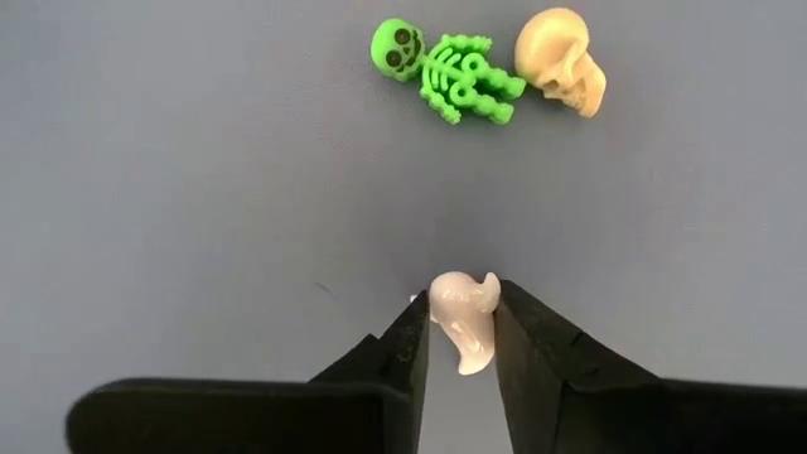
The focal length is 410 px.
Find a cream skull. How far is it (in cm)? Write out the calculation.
Location: (563, 62)
Edge pixels: (520, 33), (605, 79)
Apparent span = √((605 - 520)² + (79 - 33)²) = 97 px
Physical span ≈ 2.1 cm
Depth = focal length · physical span / apparent span = 410 · 2.1 / 97 = 8.9 cm
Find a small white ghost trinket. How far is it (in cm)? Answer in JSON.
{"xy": [463, 319], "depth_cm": 10.1}
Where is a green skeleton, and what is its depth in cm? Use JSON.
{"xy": [449, 73], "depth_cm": 8.7}
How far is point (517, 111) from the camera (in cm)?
10.0
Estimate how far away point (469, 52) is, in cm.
8.8
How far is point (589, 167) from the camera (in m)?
0.103
